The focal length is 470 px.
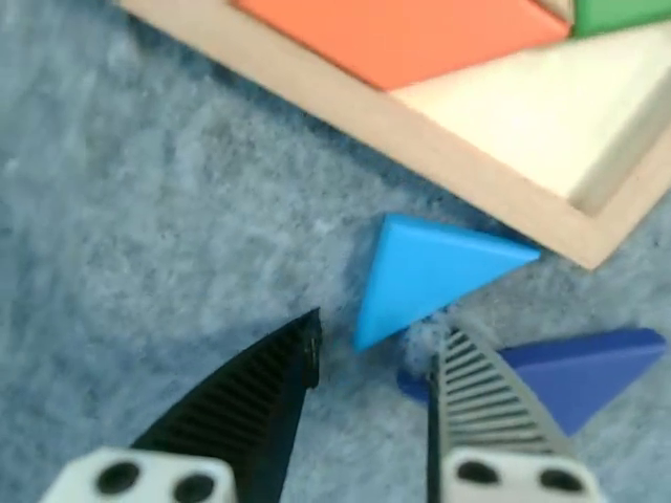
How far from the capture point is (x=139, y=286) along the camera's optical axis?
4.40 inches

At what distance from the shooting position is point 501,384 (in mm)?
95

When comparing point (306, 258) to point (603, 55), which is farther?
point (306, 258)

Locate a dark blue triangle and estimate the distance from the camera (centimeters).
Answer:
[582,361], 11.2 centimeters

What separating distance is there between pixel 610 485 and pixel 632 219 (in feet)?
0.311

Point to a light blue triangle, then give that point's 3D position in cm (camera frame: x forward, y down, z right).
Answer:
[425, 276], at (10.3, 0.5, 2.0)

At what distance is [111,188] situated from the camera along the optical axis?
101 mm

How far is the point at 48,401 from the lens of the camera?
12.7cm

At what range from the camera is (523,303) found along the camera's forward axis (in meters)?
0.115

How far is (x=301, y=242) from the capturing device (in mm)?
107

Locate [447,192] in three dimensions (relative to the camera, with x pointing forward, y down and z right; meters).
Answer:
(0.102, -0.013, 0.024)

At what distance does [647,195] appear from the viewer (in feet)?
0.313

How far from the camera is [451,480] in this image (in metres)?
0.070

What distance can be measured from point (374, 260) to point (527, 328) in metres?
0.045

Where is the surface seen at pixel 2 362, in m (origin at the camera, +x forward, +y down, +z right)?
(0.121, 0.028, -0.085)

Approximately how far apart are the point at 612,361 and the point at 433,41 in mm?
84

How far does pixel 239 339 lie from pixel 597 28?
99 millimetres

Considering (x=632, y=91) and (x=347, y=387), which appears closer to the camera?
(x=632, y=91)

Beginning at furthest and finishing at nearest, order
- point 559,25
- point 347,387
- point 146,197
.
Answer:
point 347,387 > point 146,197 > point 559,25
